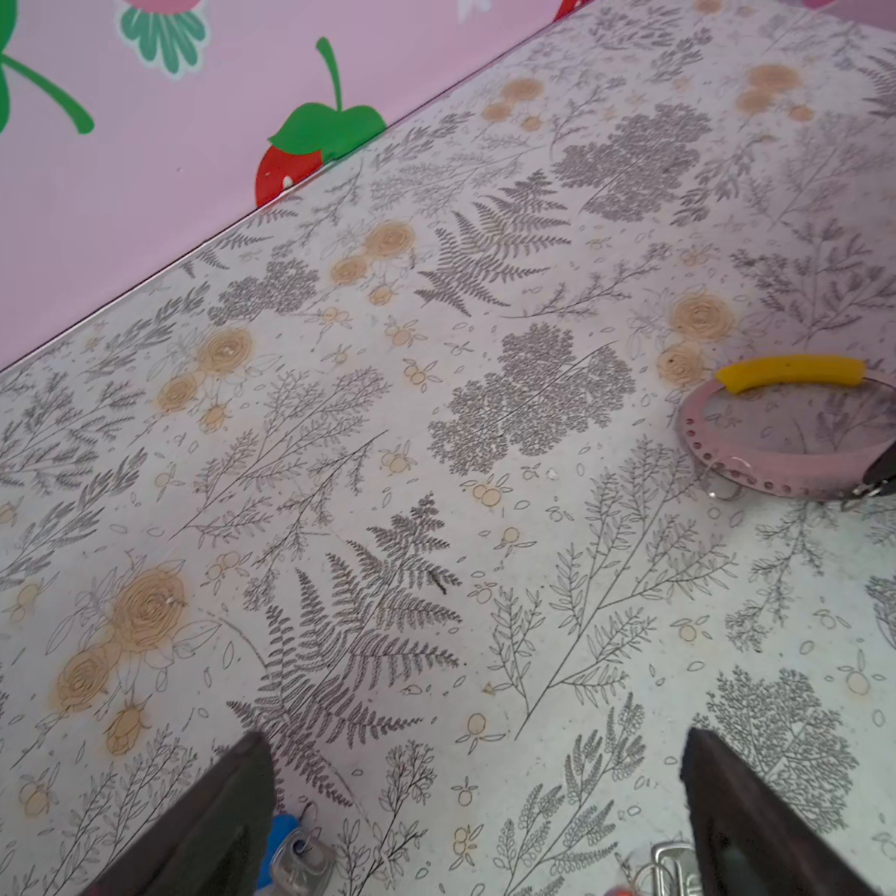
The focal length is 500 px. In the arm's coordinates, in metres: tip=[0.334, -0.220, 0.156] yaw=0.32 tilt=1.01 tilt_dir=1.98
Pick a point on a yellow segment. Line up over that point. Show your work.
Yellow segment: pixel (790, 368)
Where the gripper would land: (526, 778)
Offset right in the picture: about 0.164 m
Offset up in the picture: about 0.191 m
Picture right, in the arm's axes = (cos(yaw), sin(yaw)) = (cos(0.32), sin(0.32)) = (0.949, 0.315)
Picture up, in the arm's axes = (-sin(yaw), cos(yaw)) = (-0.315, 0.949)
Move = offset right * picture right + offset up * picture up = 0.164 * (0.949, 0.315) + 0.191 * (-0.315, 0.949) = (0.095, 0.233) m
Target = tip + move = (0.334, -0.220) + (0.095, 0.233) = (0.429, 0.013) m
Distance to move = sqrt(0.095^2 + 0.233^2) = 0.252 m
Lined up before moving (within 0.02 m)? 0.252 >= 0.02, so no
